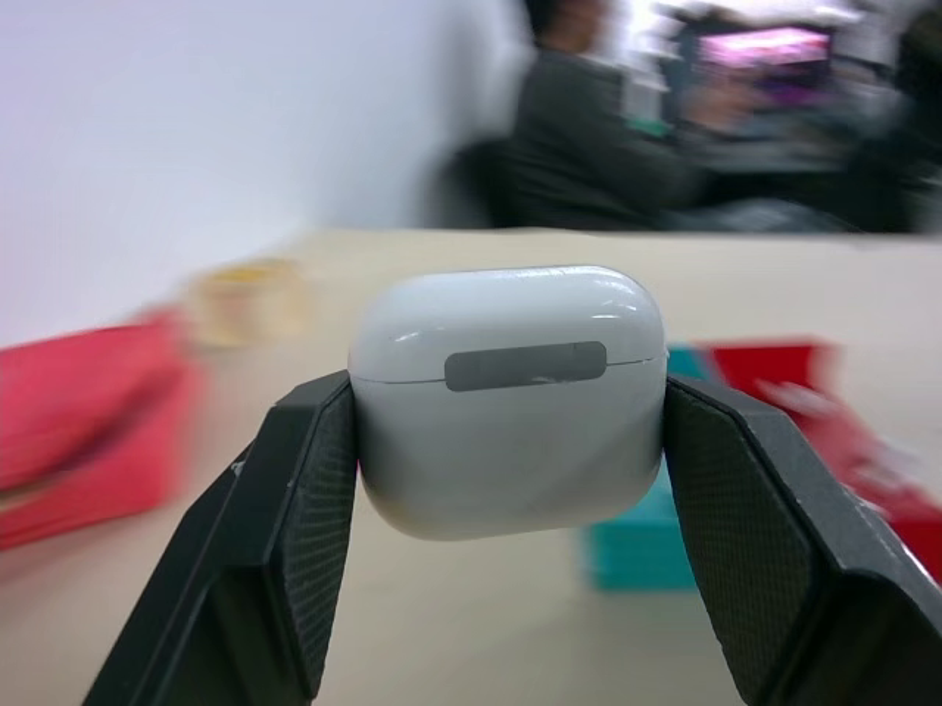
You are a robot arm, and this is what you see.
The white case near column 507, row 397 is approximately 4.9 cm in width.
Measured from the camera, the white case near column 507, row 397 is 8.8 cm away.
